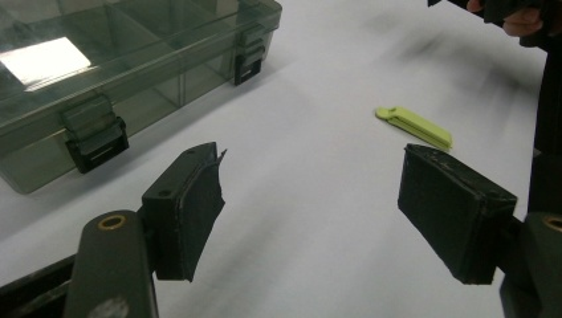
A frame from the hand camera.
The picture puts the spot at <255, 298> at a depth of 137 millimeters.
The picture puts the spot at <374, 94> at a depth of 264 millimeters.
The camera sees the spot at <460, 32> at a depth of 401 millimeters.
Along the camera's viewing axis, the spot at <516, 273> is 64 millimeters out.
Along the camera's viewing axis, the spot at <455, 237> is 77 millimeters out.
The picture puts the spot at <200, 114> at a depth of 198 millimeters.
